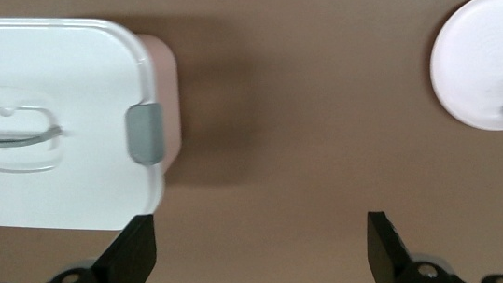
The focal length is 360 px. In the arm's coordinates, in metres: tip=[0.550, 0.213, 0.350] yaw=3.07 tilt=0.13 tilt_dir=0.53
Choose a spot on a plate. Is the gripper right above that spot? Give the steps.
Plate: pixel (488, 49)
Going straight down, the gripper lands at: (302, 82)
Offset right in the image ~ 0.249 m
Offset up in the image ~ 0.046 m
Image right, in the arm's axes = (cos(yaw), sin(yaw)) = (cos(3.07), sin(3.07)) = (-0.997, 0.072)
Image up, in the arm's axes = (-sin(yaw), cos(yaw)) = (-0.072, -0.997)
Move = offset right * image right + offset up * image up = 0.249 * (-0.997, 0.072) + 0.046 * (-0.072, -0.997) = (-0.252, -0.028) m
Target = tip + move = (0.550, 0.213) + (-0.252, -0.028) = (0.298, 0.185) m
Length of the move = sqrt((-0.252)**2 + (-0.028)**2) = 0.254 m
Lined up (within 0.02 m)? 0.254 >= 0.02, so no
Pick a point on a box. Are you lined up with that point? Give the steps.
Box: pixel (58, 125)
Going straight down, the gripper lands at: (302, 82)
Offset right in the image ~ -0.254 m
Offset up in the image ~ -0.019 m
Image right, in the arm's axes = (cos(yaw), sin(yaw)) = (cos(3.07), sin(3.07)) = (-0.997, 0.072)
Image up, in the arm's axes = (-sin(yaw), cos(yaw)) = (-0.072, -0.997)
Move = offset right * image right + offset up * image up = -0.254 * (-0.997, 0.072) + (-0.019) * (-0.072, -0.997) = (0.255, 0.001) m
Target = tip + move = (0.550, 0.213) + (0.255, 0.001) = (0.805, 0.214) m
Length of the move = sqrt(0.255**2 + 0.001**2) = 0.255 m
Lined up (within 0.02 m)? 0.255 >= 0.02, so no
